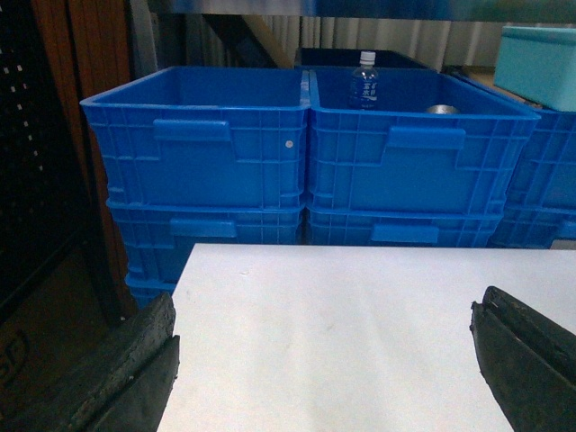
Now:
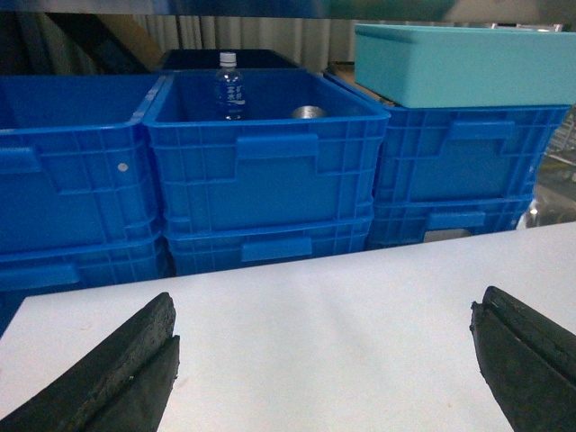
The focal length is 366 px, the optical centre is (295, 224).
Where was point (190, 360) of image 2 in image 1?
[332, 313]
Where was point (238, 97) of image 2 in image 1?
[371, 93]
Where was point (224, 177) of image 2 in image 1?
[371, 161]
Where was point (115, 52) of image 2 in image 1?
[252, 49]
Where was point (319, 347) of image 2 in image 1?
[447, 323]
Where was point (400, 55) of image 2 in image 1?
[557, 57]
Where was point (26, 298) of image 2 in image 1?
[196, 244]
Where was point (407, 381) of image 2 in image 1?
hidden
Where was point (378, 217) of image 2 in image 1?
[505, 217]
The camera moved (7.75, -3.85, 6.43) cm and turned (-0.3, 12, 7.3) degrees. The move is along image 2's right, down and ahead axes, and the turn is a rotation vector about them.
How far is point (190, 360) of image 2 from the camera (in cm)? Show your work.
Same point in image 1: (332, 313)
Lens distortion: small
With the camera's turn undone = (332, 313) rotated by (0.3, -12, -7.3) degrees = (266, 310)
Disparity in x = 266 - 190 = 76 px
Pixels from centre = 266 - 295 = -29 px
Depth = (focal length * move right - pixels from centre * move ahead) / disparity = (366 * 7.75 - (-29) * 6.43) / 76 = (2836.5 - (-186.47)) / 76 = 3022.97 / 76 = 39.8 cm
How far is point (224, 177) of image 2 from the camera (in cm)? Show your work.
Same point in image 1: (371, 161)
Lens distortion: small
With the camera's turn undone = (371, 161) rotated by (0.3, -12, -7.3) degrees = (285, 156)
Disparity in x = 285 - 224 = 61 px
Pixels from centre = 285 - 295 = -10 px
Depth = (focal length * move right - pixels from centre * move ahead) / disparity = (366 * 7.75 - (-10) * 6.43) / 61 = (2836.5 - (-64.3)) / 61 = 2900.8 / 61 = 47.6 cm
